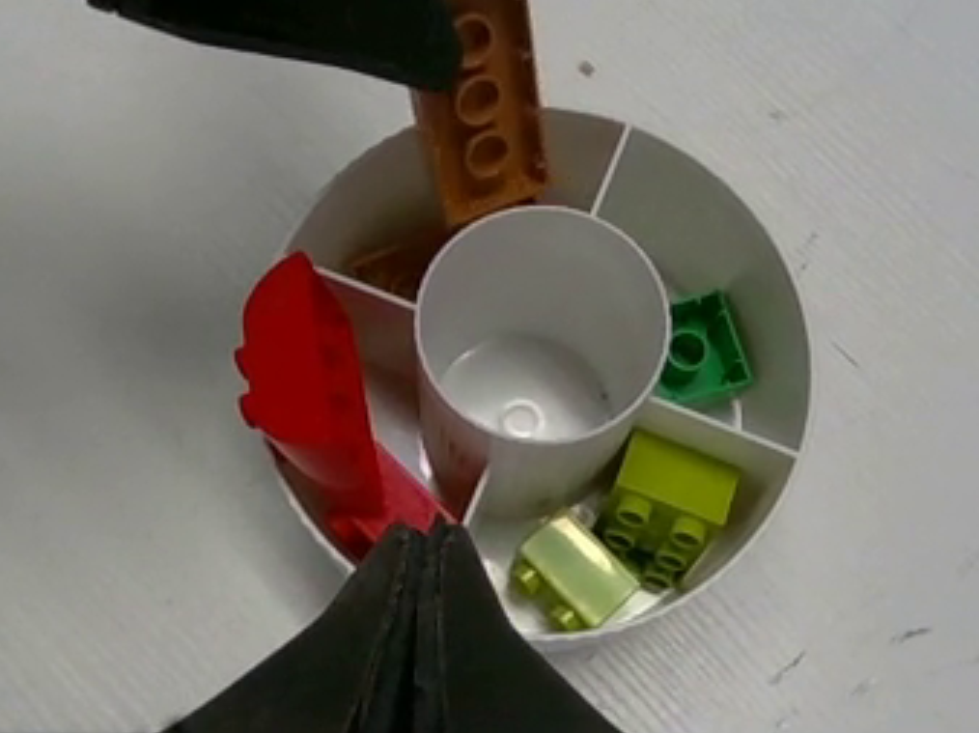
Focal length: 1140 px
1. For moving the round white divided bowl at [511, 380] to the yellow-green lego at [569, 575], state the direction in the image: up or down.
down
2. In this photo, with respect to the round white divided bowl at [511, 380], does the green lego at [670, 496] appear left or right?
right
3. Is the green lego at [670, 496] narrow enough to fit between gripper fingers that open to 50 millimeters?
Yes
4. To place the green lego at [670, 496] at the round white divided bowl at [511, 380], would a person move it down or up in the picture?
up
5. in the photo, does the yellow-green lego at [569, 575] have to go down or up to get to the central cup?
up
